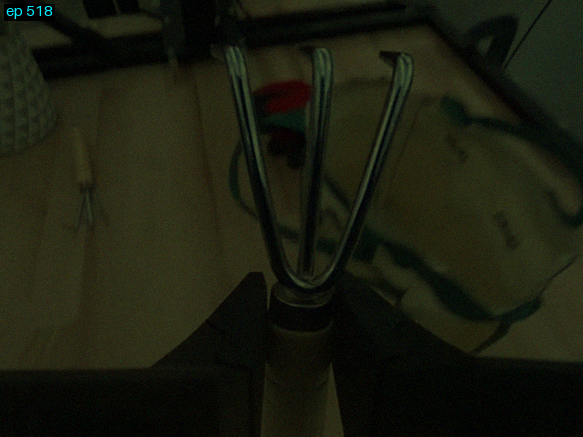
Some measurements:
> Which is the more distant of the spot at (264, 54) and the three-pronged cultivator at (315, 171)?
The spot at (264, 54) is further away.
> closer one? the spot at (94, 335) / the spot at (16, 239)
Looks like the spot at (94, 335).
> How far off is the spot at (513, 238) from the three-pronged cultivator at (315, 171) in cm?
Best guess: 20.3 cm.
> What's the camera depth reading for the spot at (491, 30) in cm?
The spot at (491, 30) sits about 59.0 cm away.
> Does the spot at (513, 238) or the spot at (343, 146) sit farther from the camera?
That would be the spot at (343, 146).
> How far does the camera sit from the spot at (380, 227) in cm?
Roughly 39.2 cm.
